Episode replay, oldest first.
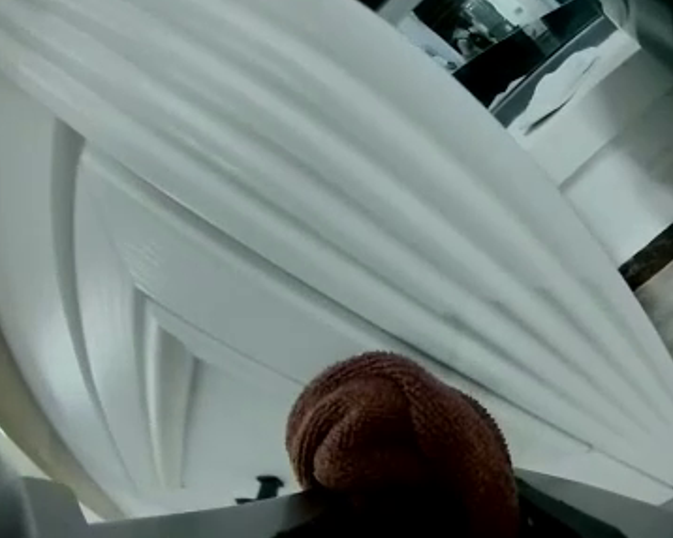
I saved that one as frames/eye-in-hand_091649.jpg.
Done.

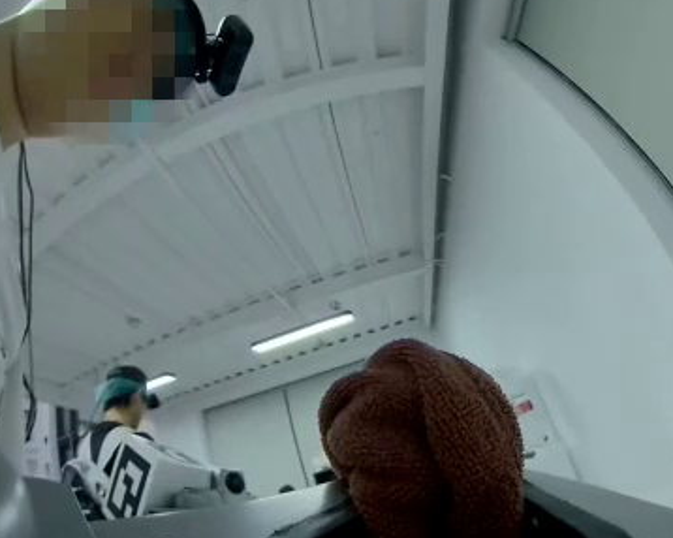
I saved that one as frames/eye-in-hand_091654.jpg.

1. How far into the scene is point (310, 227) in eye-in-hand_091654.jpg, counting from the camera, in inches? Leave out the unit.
95.5
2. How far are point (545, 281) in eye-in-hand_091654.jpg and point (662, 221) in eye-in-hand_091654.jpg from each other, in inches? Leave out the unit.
23.4
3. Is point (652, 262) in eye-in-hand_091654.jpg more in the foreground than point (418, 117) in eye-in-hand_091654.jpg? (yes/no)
Yes
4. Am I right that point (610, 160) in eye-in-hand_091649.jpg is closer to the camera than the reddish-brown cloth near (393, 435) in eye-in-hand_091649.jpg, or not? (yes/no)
No
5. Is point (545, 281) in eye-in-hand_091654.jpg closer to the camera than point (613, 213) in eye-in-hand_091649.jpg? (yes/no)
No
